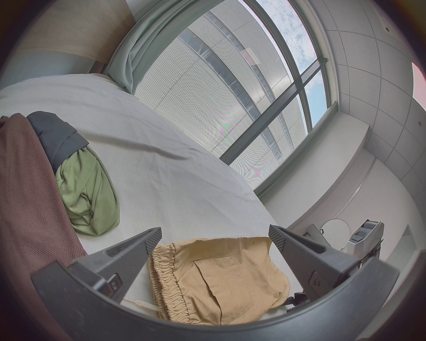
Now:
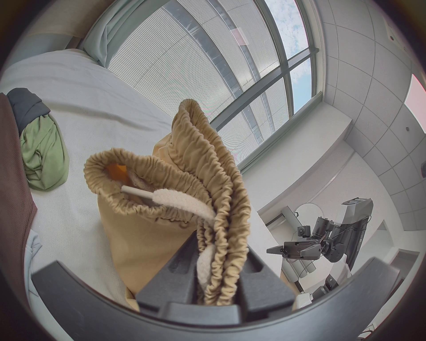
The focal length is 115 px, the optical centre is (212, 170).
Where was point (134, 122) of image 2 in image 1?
[170, 152]
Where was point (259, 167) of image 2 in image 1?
[282, 185]
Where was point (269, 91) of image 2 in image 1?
[285, 108]
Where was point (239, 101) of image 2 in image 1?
[258, 123]
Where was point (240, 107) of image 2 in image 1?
[260, 129]
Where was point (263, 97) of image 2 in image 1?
[281, 115]
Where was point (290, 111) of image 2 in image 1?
[308, 126]
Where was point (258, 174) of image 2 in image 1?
[281, 193]
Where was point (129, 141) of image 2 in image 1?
[171, 173]
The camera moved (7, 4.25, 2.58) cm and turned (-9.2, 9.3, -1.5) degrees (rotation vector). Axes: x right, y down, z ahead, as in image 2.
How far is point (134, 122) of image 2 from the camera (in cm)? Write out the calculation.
Match in image 1: (170, 152)
Lens distortion: too large to triangulate
Estimated depth ≈ 39.1 cm
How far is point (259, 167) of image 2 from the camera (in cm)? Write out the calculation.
Match in image 1: (282, 185)
Lens distortion: too large to triangulate
Estimated depth ≈ 203.2 cm
